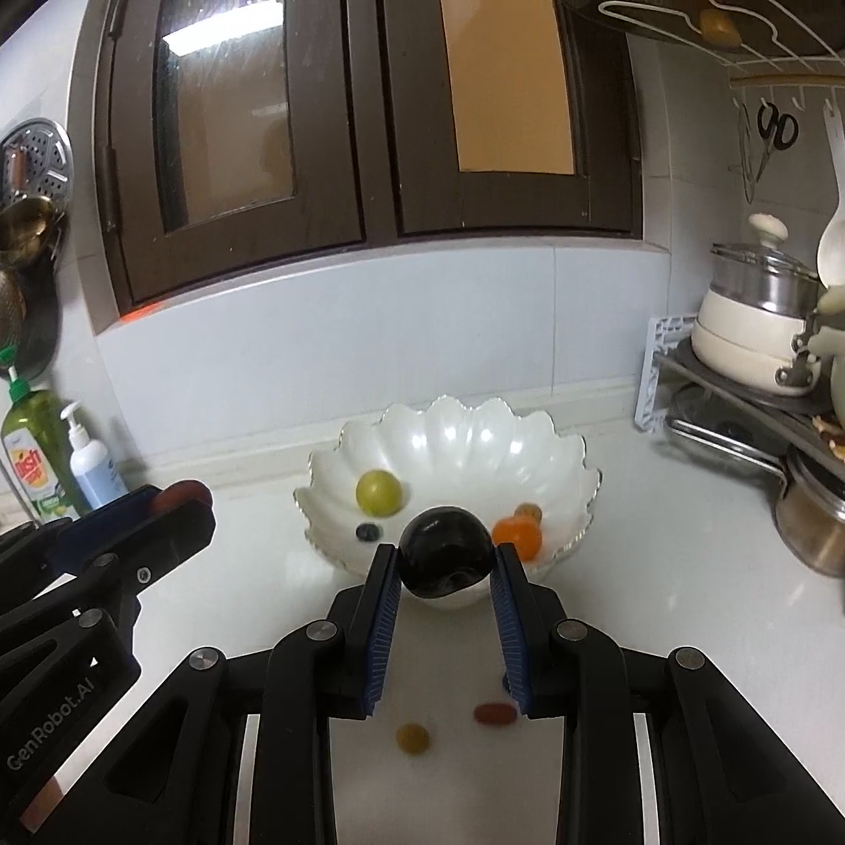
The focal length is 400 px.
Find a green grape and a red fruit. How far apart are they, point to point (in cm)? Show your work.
Green grape: pixel (379, 493), depth ≈ 39.3 cm
Red fruit: pixel (495, 712), depth ≈ 22.7 cm
Gap across the image ≈ 16.6 cm
Depth gap = 39.3 - 22.7 = 16.6 cm
Distance = sqrt(gap across the image^2 + depth gap^2) = sqrt(16.6^2 + 16.6^2) = 23.5 cm
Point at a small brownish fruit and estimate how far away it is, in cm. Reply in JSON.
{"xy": [529, 511], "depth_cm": 37.1}
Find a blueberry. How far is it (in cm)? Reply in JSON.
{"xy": [366, 532], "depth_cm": 37.2}
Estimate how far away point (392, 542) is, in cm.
37.9
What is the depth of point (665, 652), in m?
0.254
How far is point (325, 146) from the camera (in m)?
0.367
